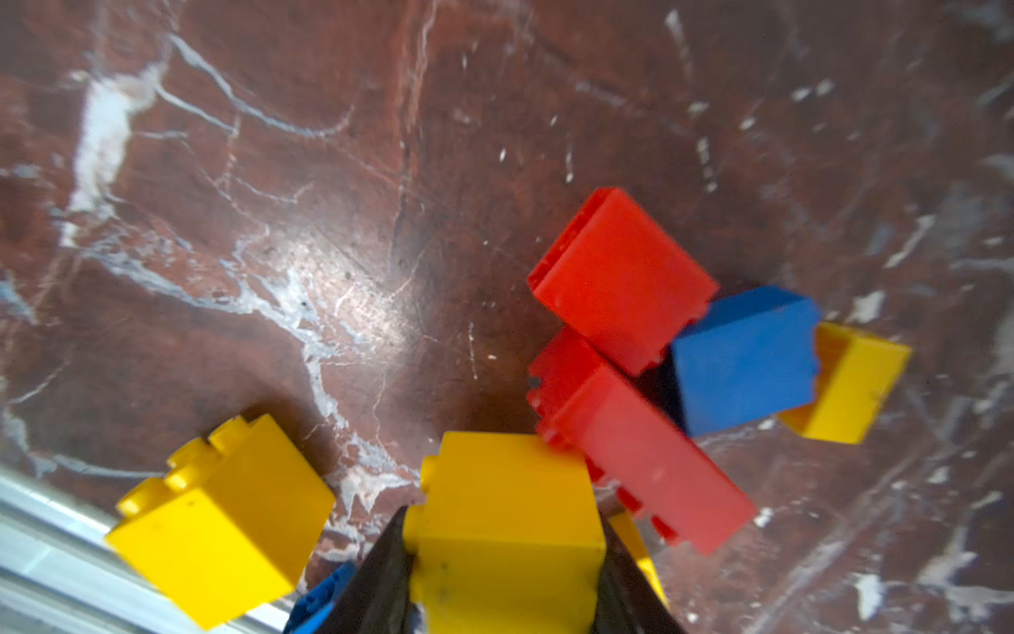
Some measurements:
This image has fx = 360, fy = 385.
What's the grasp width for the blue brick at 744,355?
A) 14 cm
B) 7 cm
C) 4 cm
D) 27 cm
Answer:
C) 4 cm
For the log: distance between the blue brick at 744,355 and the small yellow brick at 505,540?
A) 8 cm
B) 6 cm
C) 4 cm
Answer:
A) 8 cm
